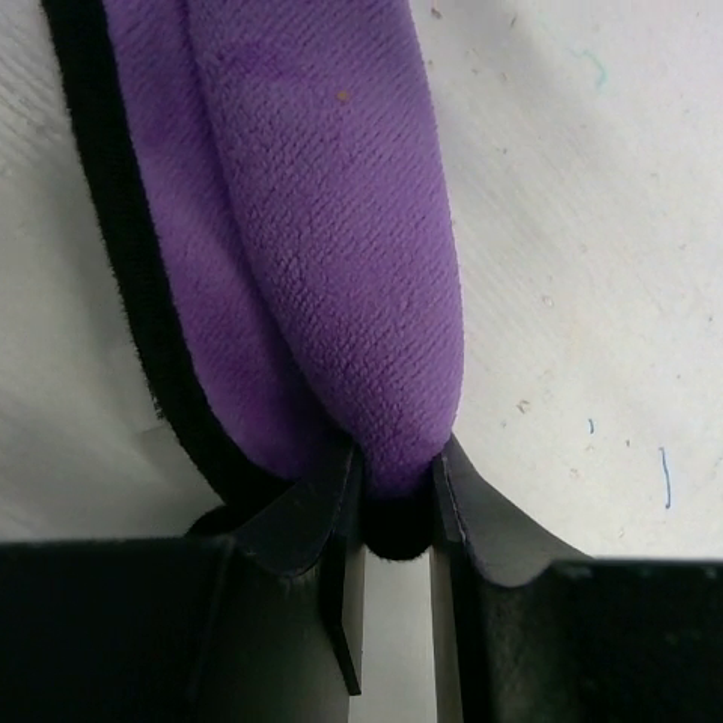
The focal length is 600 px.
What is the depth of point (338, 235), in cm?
12.4
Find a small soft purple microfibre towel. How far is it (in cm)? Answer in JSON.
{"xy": [282, 121], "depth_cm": 12.4}
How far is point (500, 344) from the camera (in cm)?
18.6
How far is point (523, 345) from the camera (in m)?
0.19
